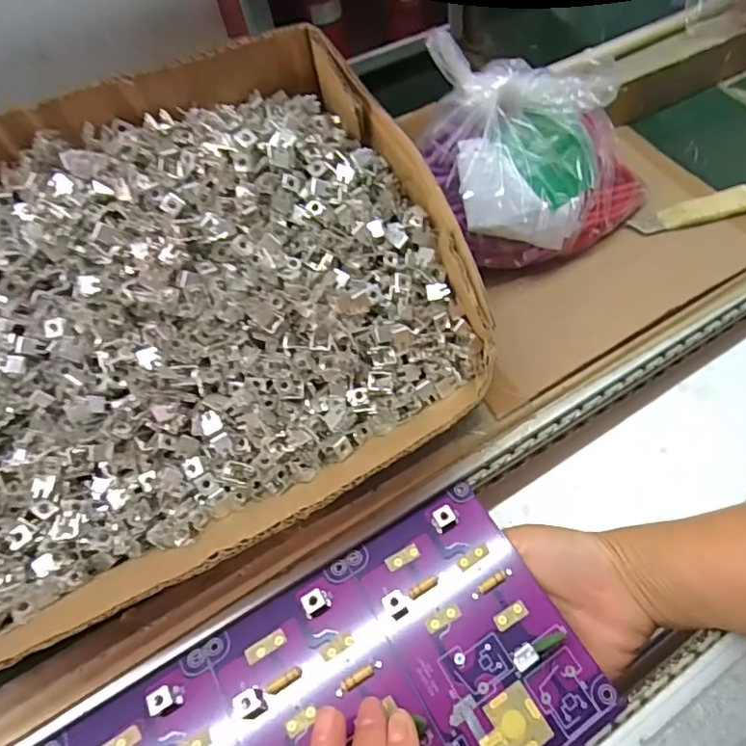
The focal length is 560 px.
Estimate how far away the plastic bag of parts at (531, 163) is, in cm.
39.4
